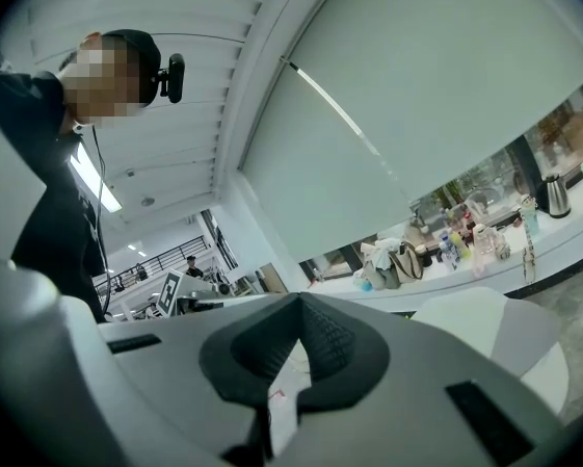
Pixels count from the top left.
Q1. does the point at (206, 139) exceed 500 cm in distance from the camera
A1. No.

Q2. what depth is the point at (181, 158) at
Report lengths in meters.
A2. 1.922 m.

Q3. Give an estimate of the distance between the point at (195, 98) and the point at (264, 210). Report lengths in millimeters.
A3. 1726 mm.

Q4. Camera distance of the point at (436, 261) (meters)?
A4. 0.893 m.

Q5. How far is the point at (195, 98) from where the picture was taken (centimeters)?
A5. 123.6 cm.

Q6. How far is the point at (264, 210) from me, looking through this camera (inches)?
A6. 93.5 in.

